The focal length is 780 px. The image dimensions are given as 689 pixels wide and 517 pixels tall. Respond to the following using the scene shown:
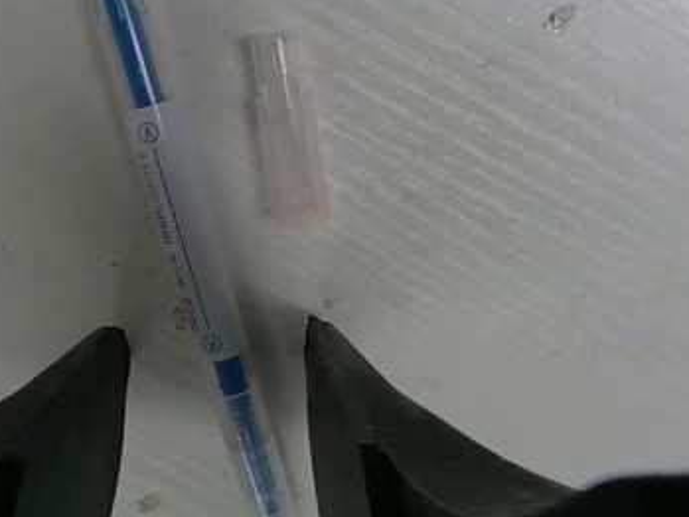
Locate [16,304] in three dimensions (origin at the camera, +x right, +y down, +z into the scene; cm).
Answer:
(-6.3, 0.9, 14.4)

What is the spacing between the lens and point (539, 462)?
0.165m

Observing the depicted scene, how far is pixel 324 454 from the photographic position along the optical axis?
0.108 meters

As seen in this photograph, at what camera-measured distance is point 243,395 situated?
151 millimetres

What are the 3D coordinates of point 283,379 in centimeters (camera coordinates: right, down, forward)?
(-1.2, 2.4, 15.5)

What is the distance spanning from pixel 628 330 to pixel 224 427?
80 millimetres

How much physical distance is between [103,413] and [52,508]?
3.2 centimetres

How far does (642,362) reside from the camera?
159 mm

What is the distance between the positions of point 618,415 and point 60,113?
12.2 cm

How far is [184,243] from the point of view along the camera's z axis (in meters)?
0.142

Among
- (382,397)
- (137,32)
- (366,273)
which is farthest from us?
(366,273)

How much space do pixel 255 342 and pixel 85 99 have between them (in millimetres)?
56

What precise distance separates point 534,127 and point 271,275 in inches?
2.11

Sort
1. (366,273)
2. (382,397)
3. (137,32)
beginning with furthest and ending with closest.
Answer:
1. (366,273)
2. (137,32)
3. (382,397)

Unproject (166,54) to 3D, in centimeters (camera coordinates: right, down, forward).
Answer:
(-3.0, -3.5, 13.0)

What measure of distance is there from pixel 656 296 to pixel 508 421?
3.7 cm

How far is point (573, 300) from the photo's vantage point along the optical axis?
153 mm

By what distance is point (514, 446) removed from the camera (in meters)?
0.164

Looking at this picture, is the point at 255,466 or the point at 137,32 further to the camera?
the point at 255,466

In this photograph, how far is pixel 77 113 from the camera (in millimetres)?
132

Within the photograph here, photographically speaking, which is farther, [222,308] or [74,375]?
[222,308]

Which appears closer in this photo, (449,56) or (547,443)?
(449,56)

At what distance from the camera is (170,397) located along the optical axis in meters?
0.154
